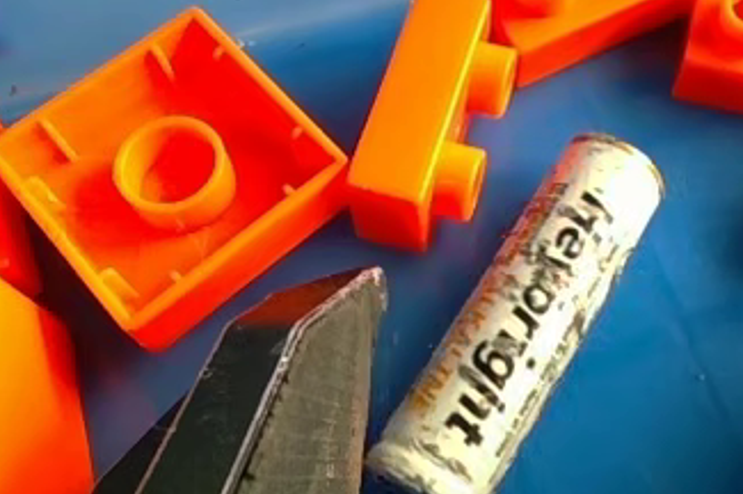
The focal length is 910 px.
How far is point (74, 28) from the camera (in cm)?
11.9
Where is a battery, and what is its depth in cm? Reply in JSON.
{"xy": [446, 444], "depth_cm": 9.8}
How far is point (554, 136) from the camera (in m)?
0.13
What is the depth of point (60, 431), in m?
0.10
